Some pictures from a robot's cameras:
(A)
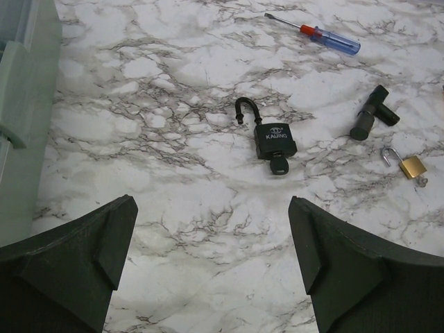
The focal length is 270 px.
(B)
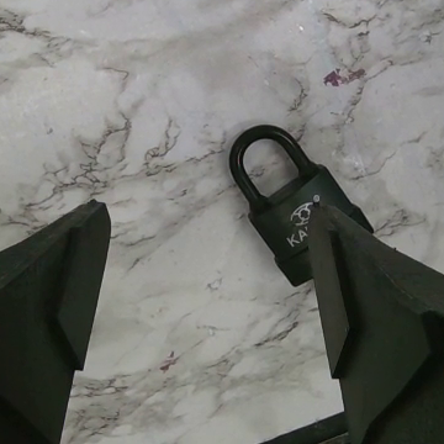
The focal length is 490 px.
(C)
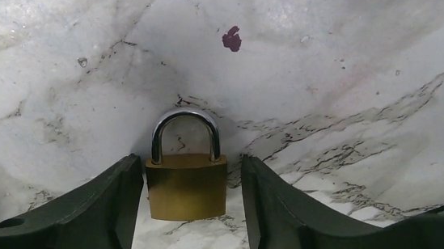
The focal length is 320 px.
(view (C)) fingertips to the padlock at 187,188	1.2 cm
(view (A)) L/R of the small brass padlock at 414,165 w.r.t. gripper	Right
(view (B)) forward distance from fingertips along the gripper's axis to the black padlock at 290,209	6.6 cm
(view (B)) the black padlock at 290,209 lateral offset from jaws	Right by 4.0 cm
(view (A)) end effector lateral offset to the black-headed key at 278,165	Right by 8.4 cm
